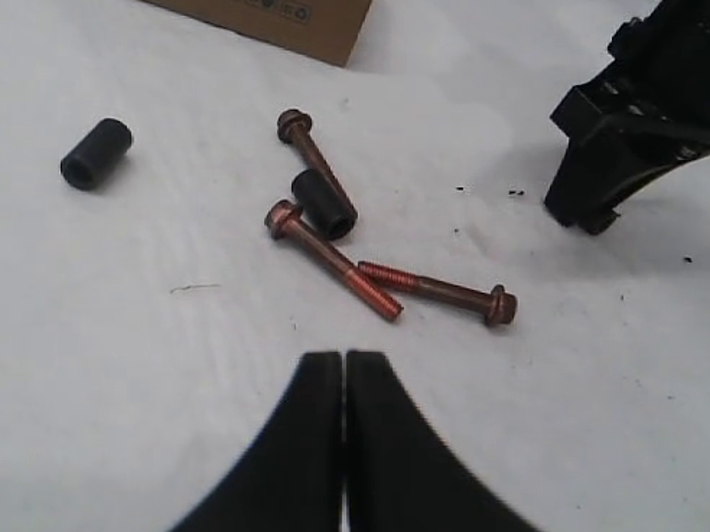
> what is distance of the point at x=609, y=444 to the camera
The depth is 0.301 m.
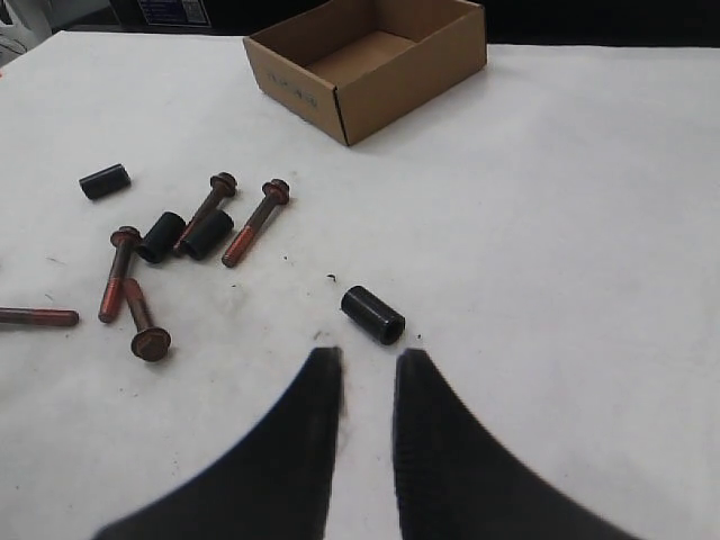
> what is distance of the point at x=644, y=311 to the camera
The depth is 0.271 m.
